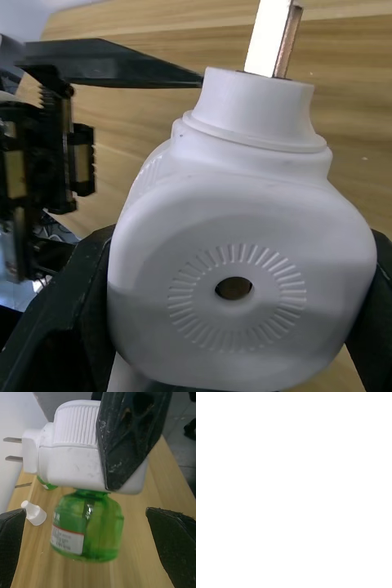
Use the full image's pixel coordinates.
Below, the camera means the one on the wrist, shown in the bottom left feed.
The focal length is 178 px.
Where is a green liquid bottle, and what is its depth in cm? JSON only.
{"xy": [86, 526], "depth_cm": 9.3}
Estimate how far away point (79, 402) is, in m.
0.083
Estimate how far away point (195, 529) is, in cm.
6.8
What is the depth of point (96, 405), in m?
0.079
